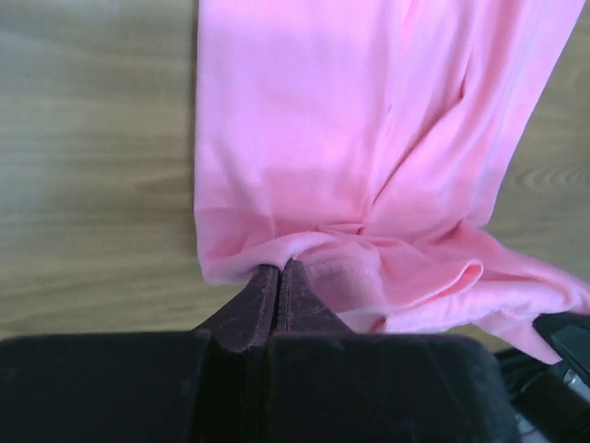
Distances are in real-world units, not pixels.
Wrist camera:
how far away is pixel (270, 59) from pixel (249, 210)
3 in.
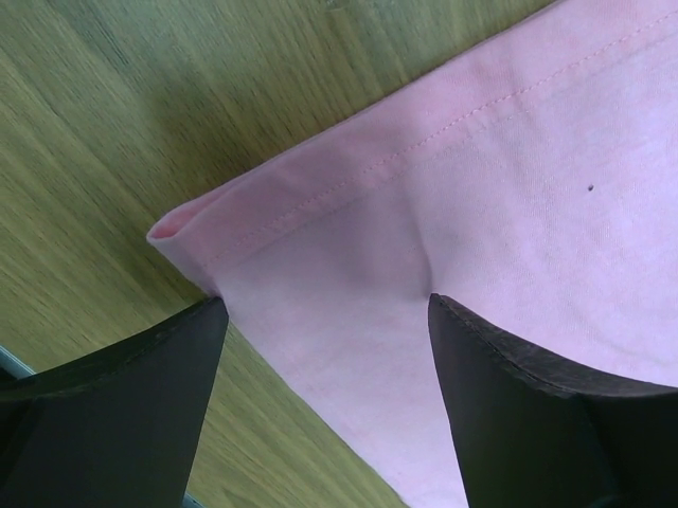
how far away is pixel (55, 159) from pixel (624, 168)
7 in.
